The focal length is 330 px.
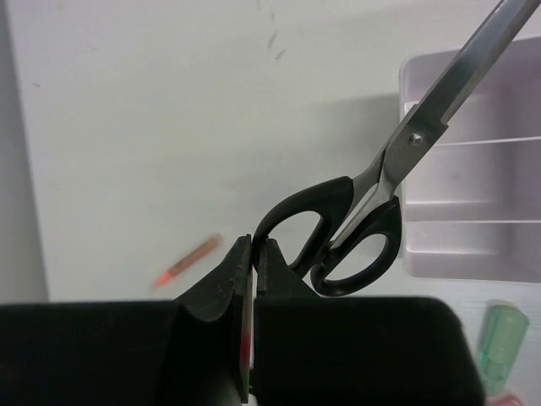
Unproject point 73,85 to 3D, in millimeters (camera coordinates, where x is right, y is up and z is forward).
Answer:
(-249, 147, 407)

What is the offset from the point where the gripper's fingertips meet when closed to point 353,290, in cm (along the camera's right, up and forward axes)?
(4.5, -2.3, 0.7)

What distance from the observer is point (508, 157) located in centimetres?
27.6

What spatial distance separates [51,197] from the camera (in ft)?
1.442

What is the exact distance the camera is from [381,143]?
309mm

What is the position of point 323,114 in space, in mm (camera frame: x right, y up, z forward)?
(48, 86, 321)

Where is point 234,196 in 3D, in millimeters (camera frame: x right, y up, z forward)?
(-43, 7, 360)

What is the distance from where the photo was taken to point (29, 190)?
1.507 feet

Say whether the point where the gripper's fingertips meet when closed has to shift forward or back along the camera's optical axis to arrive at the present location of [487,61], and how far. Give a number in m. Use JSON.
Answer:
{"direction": "back", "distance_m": 0.055}

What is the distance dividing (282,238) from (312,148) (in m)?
0.097

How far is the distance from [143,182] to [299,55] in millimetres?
228

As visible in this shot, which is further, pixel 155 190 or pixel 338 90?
pixel 155 190

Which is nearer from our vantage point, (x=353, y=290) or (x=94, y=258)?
(x=353, y=290)

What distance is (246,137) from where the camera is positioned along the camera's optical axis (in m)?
0.347

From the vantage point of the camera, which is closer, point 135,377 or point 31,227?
point 135,377

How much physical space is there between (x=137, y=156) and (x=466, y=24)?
0.357 m

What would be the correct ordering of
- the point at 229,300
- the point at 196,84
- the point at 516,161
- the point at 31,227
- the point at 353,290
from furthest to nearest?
the point at 31,227 → the point at 196,84 → the point at 516,161 → the point at 353,290 → the point at 229,300

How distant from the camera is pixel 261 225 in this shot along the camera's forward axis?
0.448 feet

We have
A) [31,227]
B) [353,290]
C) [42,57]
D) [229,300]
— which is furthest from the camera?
[31,227]

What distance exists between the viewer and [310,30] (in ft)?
1.033

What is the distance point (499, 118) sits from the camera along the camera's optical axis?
0.905ft

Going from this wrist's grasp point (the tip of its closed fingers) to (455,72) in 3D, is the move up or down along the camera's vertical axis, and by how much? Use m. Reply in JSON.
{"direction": "up", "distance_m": 0.057}

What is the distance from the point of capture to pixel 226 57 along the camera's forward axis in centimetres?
34.3

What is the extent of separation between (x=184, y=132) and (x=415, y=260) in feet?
0.899

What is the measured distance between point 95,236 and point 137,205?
7.9 cm

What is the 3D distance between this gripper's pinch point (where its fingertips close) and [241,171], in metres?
0.213

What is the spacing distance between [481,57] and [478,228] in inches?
9.47
